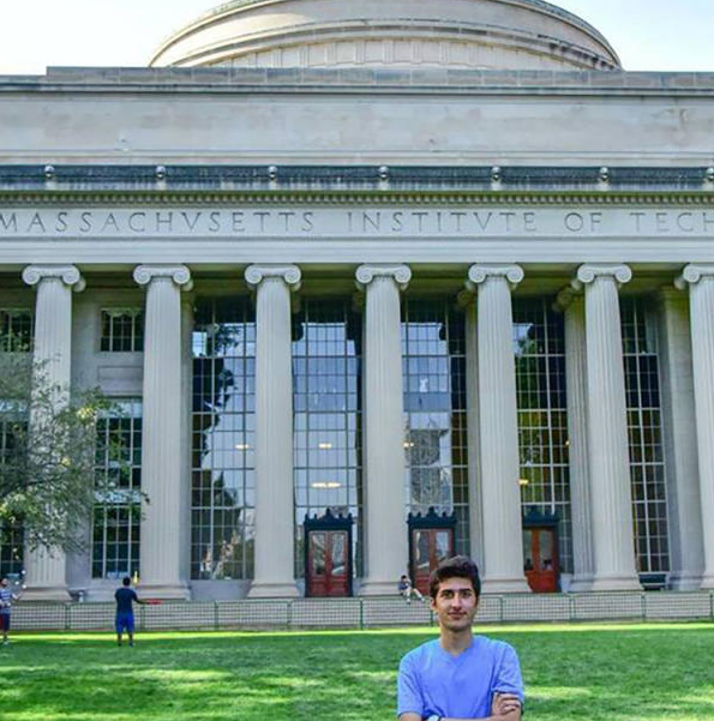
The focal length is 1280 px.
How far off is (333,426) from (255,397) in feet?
11.0

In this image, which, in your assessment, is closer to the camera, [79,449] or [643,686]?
[643,686]

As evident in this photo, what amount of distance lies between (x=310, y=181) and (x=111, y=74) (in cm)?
1052

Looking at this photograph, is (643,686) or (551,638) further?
(551,638)

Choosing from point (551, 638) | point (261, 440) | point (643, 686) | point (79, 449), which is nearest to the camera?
point (643, 686)

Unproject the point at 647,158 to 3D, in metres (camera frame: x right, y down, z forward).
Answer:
(11.04, -7.66, 48.35)

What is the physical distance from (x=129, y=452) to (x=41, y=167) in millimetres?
10575

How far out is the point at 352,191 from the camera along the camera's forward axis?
44.7 metres

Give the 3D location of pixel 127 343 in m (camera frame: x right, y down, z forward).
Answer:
(-8.49, -0.63, 47.67)

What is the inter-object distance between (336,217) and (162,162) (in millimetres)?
7468

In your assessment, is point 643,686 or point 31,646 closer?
point 643,686

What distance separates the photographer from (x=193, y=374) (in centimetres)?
4764

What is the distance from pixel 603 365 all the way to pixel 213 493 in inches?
580

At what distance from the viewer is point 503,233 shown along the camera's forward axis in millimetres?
45115

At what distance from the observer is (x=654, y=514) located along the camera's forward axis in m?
47.5

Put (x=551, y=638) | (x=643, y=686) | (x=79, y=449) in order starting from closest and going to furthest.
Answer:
(x=643, y=686), (x=551, y=638), (x=79, y=449)

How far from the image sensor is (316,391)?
47.9 m

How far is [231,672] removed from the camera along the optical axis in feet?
72.0

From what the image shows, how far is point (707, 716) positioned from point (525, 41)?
4781 cm

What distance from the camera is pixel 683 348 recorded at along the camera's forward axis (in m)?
47.3

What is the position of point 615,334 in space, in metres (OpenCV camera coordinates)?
(9.08, -0.93, 44.92)

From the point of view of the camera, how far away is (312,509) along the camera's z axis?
155ft

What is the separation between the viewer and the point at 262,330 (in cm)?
4453
